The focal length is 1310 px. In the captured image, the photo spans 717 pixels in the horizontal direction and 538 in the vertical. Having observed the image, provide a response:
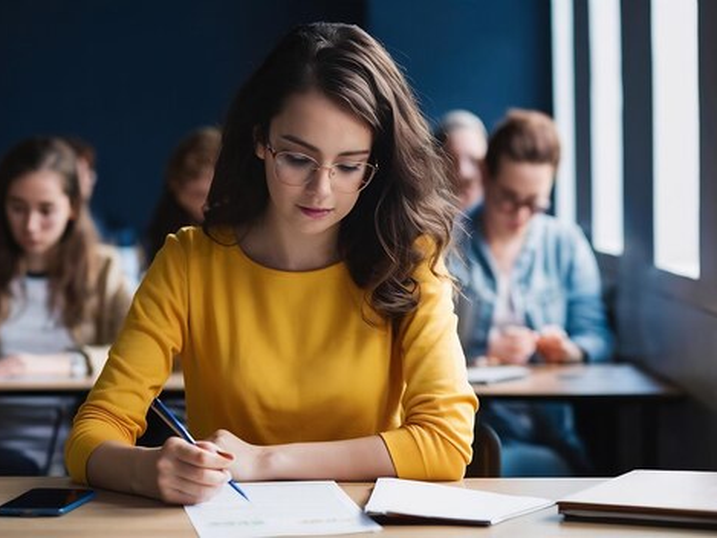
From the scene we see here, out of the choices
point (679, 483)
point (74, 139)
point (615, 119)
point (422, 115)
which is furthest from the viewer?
point (74, 139)

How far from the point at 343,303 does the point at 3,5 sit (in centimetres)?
713

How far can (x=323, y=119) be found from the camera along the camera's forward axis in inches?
82.3

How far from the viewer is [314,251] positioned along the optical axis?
2317mm

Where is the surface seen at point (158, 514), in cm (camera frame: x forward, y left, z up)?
(181, 28, -34)

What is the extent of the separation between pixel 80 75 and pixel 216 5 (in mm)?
1035

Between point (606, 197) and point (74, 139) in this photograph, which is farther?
point (74, 139)

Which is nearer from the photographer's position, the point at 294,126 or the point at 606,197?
the point at 294,126

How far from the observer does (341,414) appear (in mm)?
2248

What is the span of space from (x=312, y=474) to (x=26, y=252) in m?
2.24

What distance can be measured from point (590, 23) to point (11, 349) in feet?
8.81

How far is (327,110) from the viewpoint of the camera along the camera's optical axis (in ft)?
6.87

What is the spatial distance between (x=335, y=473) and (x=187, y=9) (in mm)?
7190

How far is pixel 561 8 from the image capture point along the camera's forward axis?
20.2 feet

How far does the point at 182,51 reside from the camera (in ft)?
29.0

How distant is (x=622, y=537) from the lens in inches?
67.2

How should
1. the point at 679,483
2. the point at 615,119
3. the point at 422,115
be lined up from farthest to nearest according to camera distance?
the point at 615,119 > the point at 422,115 > the point at 679,483

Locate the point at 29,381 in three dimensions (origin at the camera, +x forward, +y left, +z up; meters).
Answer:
(3.64, 0.92, -0.31)

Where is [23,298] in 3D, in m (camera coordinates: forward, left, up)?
(4.00, 1.03, -0.09)

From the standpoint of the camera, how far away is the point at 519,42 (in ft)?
21.1

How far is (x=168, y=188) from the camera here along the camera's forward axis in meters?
4.75

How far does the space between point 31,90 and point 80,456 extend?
7145 mm

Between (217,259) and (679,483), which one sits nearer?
(679,483)
